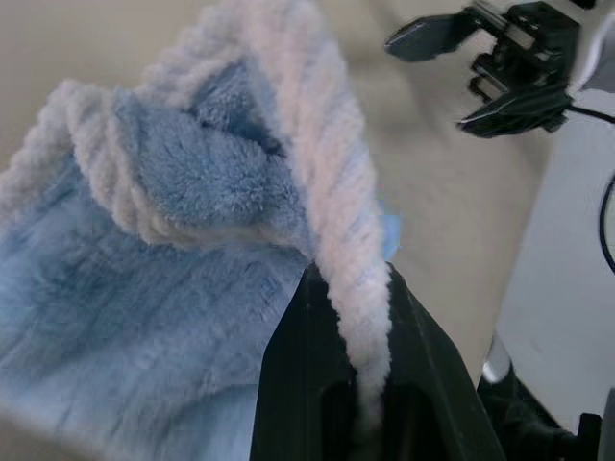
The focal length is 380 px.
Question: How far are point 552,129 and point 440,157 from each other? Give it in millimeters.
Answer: Around 93 millimeters.

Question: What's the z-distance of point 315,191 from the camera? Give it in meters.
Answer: Around 0.065 meters.

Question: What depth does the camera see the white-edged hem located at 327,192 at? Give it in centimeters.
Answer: Around 6.4 centimeters.

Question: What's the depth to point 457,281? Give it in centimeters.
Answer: Around 27.6 centimeters.

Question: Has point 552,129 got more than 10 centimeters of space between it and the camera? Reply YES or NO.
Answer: YES.

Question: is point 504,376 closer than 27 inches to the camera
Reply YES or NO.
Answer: YES.

